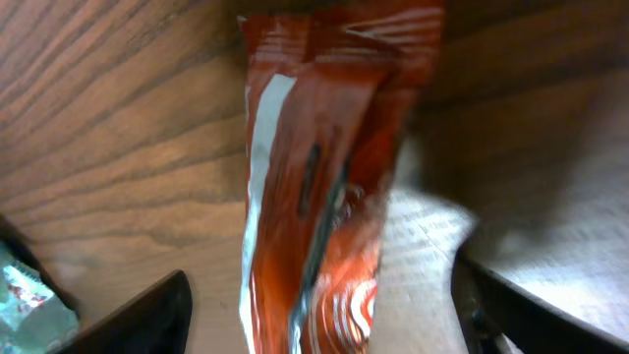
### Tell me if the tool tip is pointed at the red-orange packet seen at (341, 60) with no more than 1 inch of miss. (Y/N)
N

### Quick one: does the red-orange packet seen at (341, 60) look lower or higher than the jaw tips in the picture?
In the picture, the red-orange packet seen at (341, 60) appears higher than the jaw tips.

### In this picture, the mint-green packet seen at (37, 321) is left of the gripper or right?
left

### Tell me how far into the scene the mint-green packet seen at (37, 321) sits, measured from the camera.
8.7 inches, roughly.

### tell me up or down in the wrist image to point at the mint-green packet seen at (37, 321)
Needs to go down.

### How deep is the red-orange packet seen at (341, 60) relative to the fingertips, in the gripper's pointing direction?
Something like 0.3 inches.

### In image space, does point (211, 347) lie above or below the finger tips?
Point (211, 347) appears below the finger tips in the photo.

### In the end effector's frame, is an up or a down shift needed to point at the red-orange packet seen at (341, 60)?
You'd move up.

